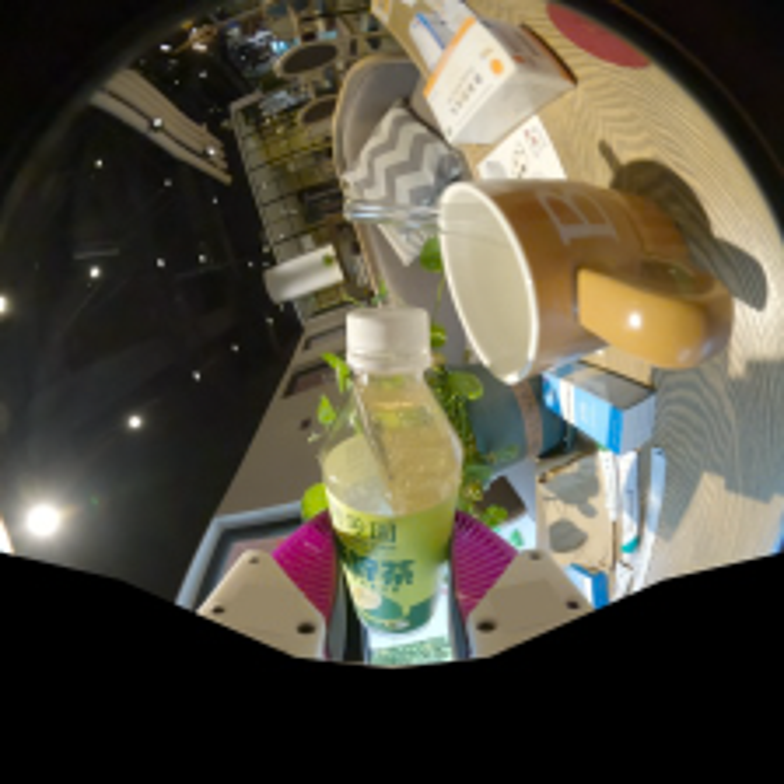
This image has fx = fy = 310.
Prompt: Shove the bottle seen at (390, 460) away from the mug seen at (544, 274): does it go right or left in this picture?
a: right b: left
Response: b: left

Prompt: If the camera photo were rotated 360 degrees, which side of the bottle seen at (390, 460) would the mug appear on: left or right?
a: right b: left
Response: a: right

